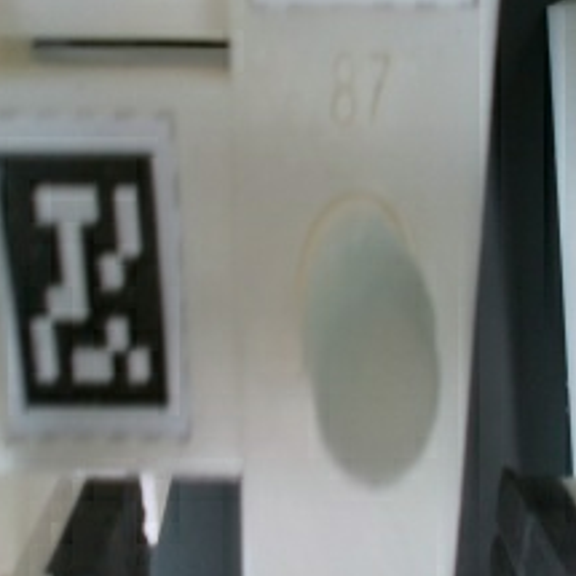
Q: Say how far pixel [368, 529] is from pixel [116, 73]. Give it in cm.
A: approx. 4.8 centimeters
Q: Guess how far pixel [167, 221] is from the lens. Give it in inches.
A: approx. 2.1 inches
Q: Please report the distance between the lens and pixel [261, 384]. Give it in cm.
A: approx. 5.7 centimeters
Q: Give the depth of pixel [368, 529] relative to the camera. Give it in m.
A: approx. 0.061 meters
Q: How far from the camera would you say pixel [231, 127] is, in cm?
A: approx. 5.1 centimeters
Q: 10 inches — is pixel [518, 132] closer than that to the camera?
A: yes
